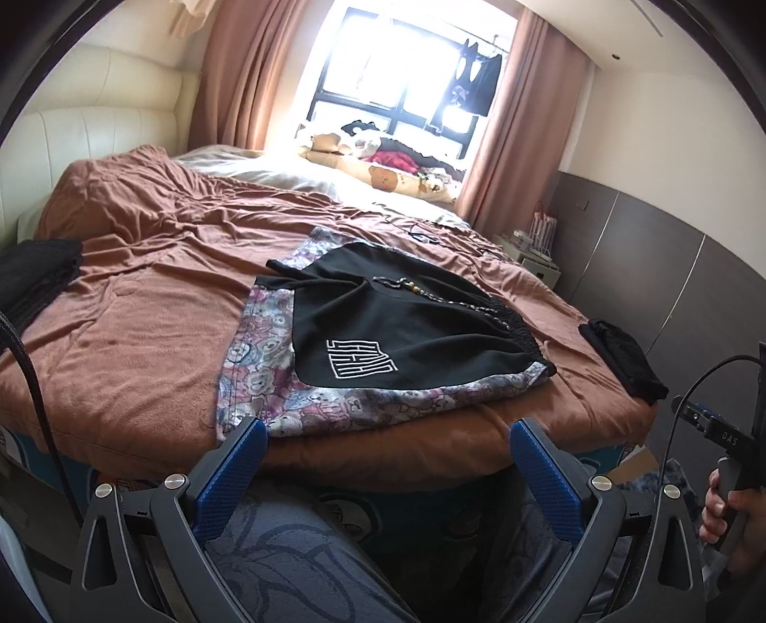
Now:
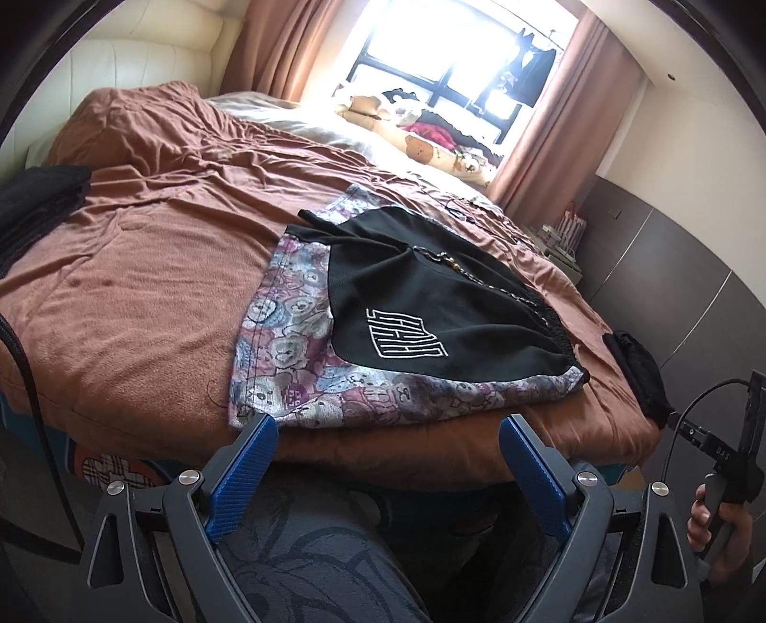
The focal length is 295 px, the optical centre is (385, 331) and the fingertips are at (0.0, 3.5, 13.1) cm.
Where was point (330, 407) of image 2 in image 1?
[292, 420]
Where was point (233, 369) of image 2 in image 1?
[218, 399]
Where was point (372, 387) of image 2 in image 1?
[327, 402]
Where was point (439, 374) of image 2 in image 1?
[390, 386]
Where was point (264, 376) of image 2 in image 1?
[242, 402]
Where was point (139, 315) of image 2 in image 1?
[141, 366]
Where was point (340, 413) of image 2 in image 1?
[300, 423]
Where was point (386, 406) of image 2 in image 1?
[339, 416]
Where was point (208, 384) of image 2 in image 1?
[201, 412]
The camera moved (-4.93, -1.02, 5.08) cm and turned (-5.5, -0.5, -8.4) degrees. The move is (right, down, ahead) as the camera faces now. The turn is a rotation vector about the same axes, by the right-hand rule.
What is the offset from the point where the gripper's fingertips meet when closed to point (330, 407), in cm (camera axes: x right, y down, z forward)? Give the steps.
Match in image 1: (292, 420)
Lens distortion: too large to triangulate
Depth ≈ 19.3 cm
Right of the camera ≈ -3.7 cm
Down from the camera ≈ 5.1 cm
From the fingertips = (right, down, depth) - fingertips = (-3.7, 5.1, 19.3) - (0.0, 3.5, 13.1) = (-3.7, 1.6, 6.2) cm
Between the fingers? no
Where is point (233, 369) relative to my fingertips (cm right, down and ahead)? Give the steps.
Match in image 1: (218, 399)
Lens distortion: too large to triangulate
Depth ≈ 19.1 cm
Right of the camera ≈ -10.9 cm
Down from the camera ≈ 2.7 cm
From the fingertips = (right, down, depth) - fingertips = (-10.9, 2.7, 19.1) - (0.0, 3.5, 13.1) = (-10.9, -0.8, 6.0) cm
Between the fingers? no
